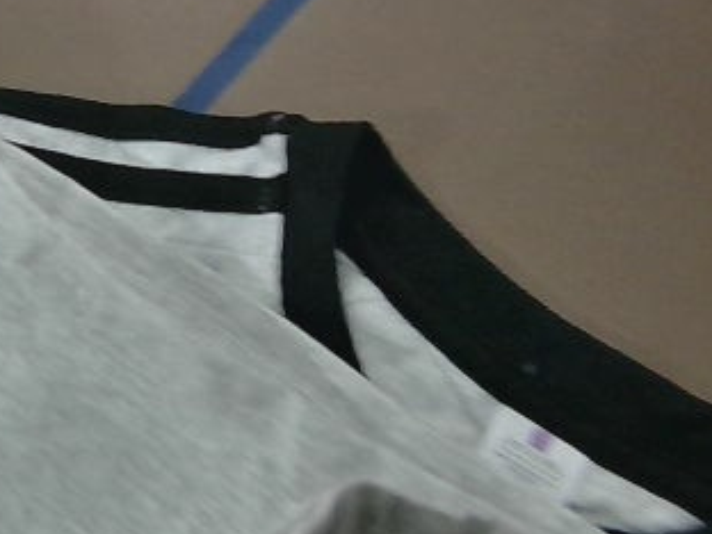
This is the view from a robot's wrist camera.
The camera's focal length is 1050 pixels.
Depth estimate for point 437,135, please. Answer in centimeters.
The depth is 30.9 cm.
Estimate the true distance between point 437,135 and point 300,170. Answer in centimeters.
approx 4.1 cm
How far away does point 526,247 sit from the point where this was shot? Answer in centimeters.
I'd say 30.4 cm.
Give me the range from the camera to point 165,51. Answer in centimeters.
Looks like 31.9 cm.
How far does the camera sit from point 300,170? Answer in centimeters.
Estimated at 31.0 cm.
Point 354,195: less than 70 cm from camera? Write 1 for yes and 0 for no.
1
